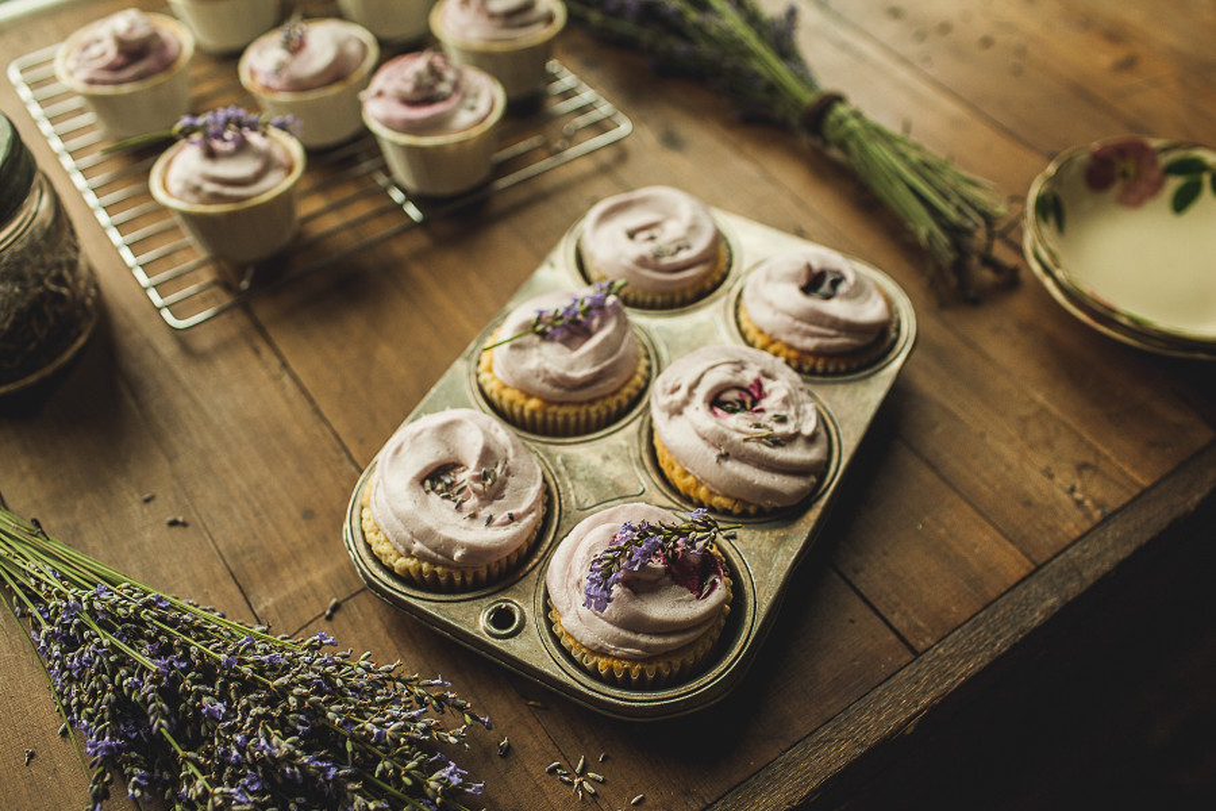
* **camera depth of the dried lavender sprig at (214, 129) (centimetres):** 52.2
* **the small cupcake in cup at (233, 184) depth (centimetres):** 52.9
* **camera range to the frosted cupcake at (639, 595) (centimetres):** 40.4
